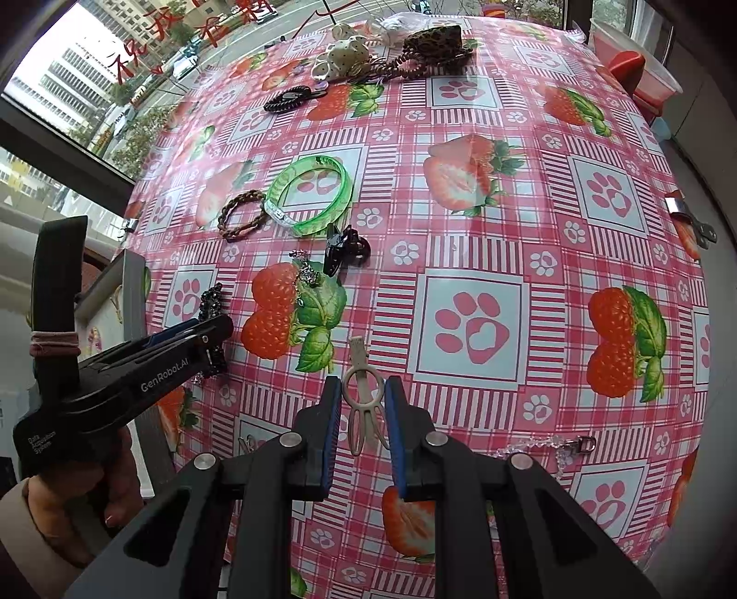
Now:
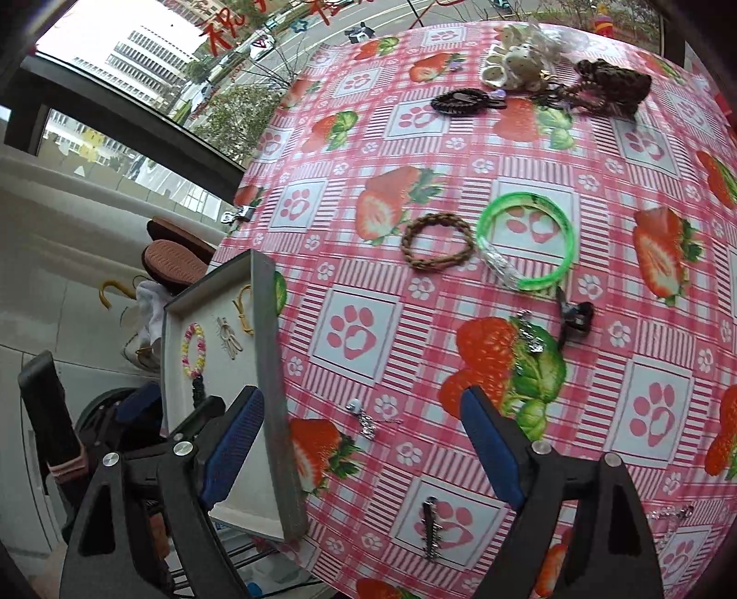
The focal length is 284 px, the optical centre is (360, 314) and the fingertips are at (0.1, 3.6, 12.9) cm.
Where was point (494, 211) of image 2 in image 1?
[285, 179]
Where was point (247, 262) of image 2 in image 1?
[122, 262]
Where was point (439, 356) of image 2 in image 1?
[240, 304]
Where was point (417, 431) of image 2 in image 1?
[230, 373]
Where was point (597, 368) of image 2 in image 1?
[381, 288]
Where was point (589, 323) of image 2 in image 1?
[364, 248]
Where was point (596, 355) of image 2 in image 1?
[378, 276]
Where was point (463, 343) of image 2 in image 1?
[257, 289]
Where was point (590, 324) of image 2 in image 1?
[368, 249]
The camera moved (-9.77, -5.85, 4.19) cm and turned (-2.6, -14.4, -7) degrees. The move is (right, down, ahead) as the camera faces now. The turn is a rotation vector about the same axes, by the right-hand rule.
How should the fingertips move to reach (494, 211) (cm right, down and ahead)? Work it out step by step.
Same point in image 1: (285, 179)
Lens distortion: too large to triangulate
Depth by eye ≈ 19.3 cm
Right of the camera ≈ 10.4 cm
Down from the camera ≈ -8.0 cm
Offset = (right, down, depth) − fingertips = (10.4, -8.0, 19.3) − (0.1, 3.6, 12.9) = (10.3, -11.6, 6.4) cm
Would the fingertips close on that exact spot? no
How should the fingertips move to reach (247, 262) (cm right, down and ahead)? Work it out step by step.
Same point in image 1: (122, 262)
Lens distortion: too large to triangulate
Depth by eye ≈ 29.6 cm
Right of the camera ≈ -12.7 cm
Down from the camera ≈ -5.9 cm
Offset = (right, down, depth) − fingertips = (-12.7, -5.9, 29.6) − (0.1, 3.6, 12.9) = (-12.8, -9.5, 16.7) cm
Would the fingertips close on that exact spot? no
